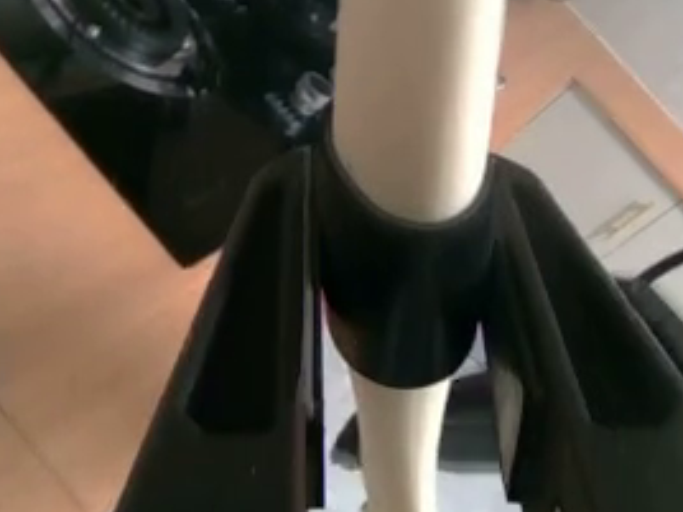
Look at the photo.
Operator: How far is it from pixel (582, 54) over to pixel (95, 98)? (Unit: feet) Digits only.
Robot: 4.3
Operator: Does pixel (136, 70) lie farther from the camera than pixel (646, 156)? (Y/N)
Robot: N
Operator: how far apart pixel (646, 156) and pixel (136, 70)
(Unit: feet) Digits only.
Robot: 4.0
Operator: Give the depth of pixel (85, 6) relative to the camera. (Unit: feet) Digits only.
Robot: 2.1
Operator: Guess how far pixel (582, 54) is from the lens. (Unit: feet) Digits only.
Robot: 5.5
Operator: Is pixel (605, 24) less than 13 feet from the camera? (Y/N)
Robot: Y
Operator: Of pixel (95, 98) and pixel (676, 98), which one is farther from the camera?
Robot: pixel (676, 98)
